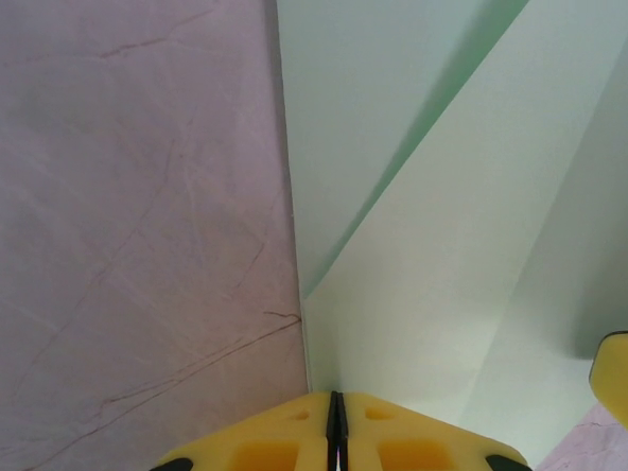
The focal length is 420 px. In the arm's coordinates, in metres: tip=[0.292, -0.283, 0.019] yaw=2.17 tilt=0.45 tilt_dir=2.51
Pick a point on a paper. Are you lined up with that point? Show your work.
Paper: pixel (446, 264)
Where the gripper would land: (335, 411)
Error right in the picture: about 0.026 m
Error up in the picture: about 0.032 m
Picture right, in the arm's axes = (cos(yaw), sin(yaw)) = (cos(2.17), sin(2.17)) = (-0.564, 0.826)
Picture up, in the arm's axes = (-sin(yaw), cos(yaw)) = (-0.826, -0.564)
Move = error right * picture right + error up * picture up = 0.026 * (-0.564, 0.826) + 0.032 * (-0.826, -0.564) = (-0.041, 0.003) m
New position = tip + move = (0.292, -0.283) + (-0.041, 0.003) = (0.251, -0.280) m
Length of the move = sqrt((-0.041)^2 + 0.003^2) = 0.041 m
Lined up (within 0.02 m)? 0.041 >= 0.02, so no
